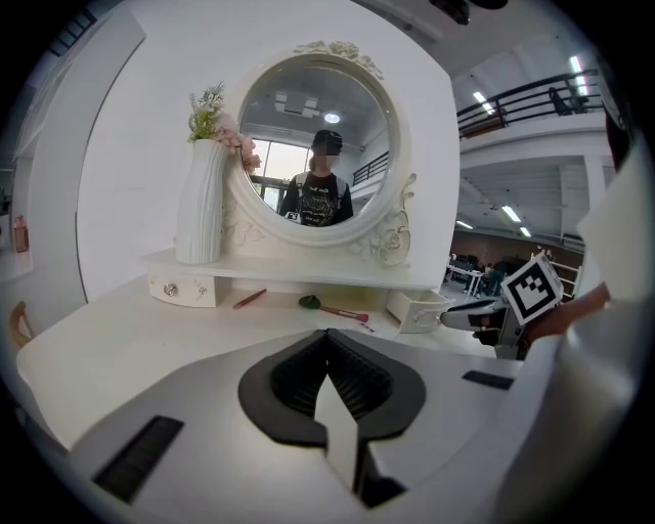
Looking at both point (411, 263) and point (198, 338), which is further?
point (411, 263)

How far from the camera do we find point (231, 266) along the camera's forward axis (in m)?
0.28

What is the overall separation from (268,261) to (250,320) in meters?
0.15

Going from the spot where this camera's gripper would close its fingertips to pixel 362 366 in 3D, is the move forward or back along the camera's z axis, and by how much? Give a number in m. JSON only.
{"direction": "back", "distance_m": 0.042}

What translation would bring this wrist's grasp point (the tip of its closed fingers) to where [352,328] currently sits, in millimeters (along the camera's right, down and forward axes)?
(45, 89, 186)

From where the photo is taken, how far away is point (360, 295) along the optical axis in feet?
1.48

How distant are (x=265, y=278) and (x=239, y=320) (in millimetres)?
96

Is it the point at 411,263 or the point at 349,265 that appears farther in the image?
the point at 411,263

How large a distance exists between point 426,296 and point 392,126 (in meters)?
0.54

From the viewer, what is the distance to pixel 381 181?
422mm

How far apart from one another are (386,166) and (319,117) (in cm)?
24.3

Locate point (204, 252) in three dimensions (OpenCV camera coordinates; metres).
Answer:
(-0.230, -0.011, 0.247)

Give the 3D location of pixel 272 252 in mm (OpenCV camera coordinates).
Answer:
(-139, -16, 387)

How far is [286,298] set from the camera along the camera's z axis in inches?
14.85

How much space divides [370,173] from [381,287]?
1.063 ft

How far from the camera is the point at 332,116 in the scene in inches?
13.81

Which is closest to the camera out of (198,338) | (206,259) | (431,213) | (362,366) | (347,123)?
(362,366)

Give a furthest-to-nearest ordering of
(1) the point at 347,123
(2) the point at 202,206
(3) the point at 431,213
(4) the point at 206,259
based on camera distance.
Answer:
(3) the point at 431,213, (1) the point at 347,123, (4) the point at 206,259, (2) the point at 202,206

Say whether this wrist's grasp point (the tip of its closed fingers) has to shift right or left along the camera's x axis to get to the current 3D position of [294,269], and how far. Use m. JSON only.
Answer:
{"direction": "left", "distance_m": 0.078}

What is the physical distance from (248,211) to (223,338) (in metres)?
0.28

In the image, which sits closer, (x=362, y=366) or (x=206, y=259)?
(x=362, y=366)

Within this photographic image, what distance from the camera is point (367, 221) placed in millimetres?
410

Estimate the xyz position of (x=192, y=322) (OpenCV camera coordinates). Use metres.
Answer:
(-0.238, 0.115, 0.212)

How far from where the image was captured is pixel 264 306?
0.32 meters

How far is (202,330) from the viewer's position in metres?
0.20

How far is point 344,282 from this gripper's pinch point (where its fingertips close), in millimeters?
213

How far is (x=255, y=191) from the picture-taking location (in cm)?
34.2
